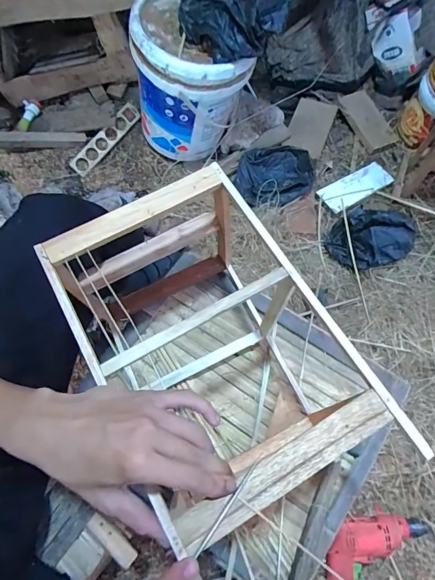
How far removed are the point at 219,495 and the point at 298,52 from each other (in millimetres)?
1378

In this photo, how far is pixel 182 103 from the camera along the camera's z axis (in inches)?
35.66

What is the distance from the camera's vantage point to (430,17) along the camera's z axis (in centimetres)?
113.9

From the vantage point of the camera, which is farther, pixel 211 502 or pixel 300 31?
pixel 300 31

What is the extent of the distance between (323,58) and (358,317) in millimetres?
870

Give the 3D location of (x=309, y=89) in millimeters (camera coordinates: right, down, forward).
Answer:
(304, -663, 1221)

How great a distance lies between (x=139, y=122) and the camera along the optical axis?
1.147 meters

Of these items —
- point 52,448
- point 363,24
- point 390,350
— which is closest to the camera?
point 52,448

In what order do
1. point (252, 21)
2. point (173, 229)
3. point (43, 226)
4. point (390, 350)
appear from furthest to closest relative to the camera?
point (390, 350), point (252, 21), point (173, 229), point (43, 226)

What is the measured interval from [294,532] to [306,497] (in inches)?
1.81

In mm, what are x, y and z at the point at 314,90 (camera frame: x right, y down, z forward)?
(321, -659, 1220)

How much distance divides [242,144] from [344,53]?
1.570 ft

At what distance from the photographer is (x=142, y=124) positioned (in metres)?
1.153

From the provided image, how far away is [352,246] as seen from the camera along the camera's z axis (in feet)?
3.320

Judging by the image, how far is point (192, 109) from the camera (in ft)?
2.996

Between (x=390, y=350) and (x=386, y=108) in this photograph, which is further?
(x=386, y=108)

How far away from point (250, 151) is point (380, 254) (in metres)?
0.477

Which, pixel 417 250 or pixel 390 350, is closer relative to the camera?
pixel 390 350

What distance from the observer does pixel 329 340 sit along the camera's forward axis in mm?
574

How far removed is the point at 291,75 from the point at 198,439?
1.275 metres

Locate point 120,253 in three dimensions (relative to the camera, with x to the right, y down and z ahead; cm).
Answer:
(-12.5, -4.7, 47.6)

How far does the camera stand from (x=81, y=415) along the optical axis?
280mm

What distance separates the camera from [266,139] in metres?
1.138
